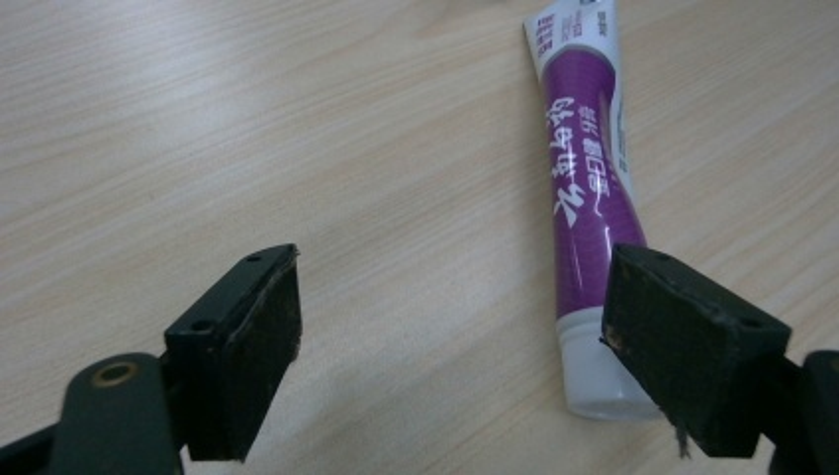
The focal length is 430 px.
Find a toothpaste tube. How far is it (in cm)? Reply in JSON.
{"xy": [572, 32], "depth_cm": 17.9}
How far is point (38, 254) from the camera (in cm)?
14.2
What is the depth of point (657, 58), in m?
0.21
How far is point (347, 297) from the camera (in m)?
0.14
